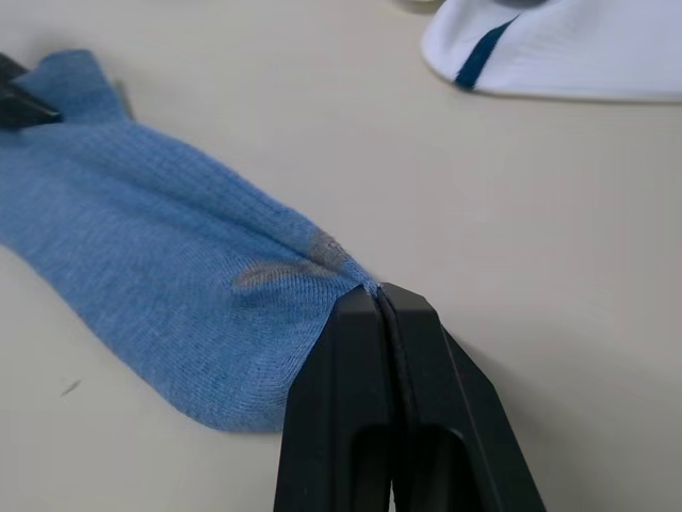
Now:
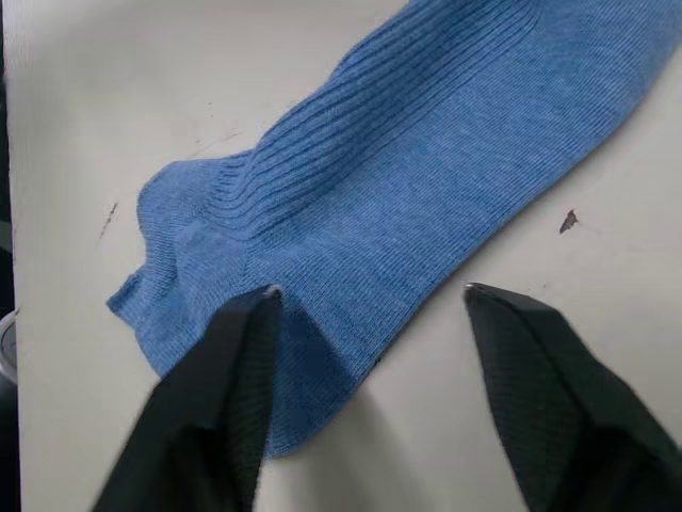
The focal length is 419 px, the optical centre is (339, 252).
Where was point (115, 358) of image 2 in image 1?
out of view
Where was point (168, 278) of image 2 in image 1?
out of view
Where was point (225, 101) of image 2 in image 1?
out of view
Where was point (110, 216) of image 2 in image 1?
out of view
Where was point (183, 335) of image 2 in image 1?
out of view
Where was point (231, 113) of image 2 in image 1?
out of view
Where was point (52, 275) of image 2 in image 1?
out of view
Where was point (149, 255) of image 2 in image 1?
out of view
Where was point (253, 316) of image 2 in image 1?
on the gripper
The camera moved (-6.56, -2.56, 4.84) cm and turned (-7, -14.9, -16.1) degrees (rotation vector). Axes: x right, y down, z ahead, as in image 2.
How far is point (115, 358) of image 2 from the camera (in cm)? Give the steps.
Match in image 1: out of view, so can't triangulate
Estimated depth ≈ 12.3 cm
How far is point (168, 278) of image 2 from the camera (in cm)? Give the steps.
Match in image 1: out of view, so can't triangulate
Estimated depth ≈ 13.2 cm
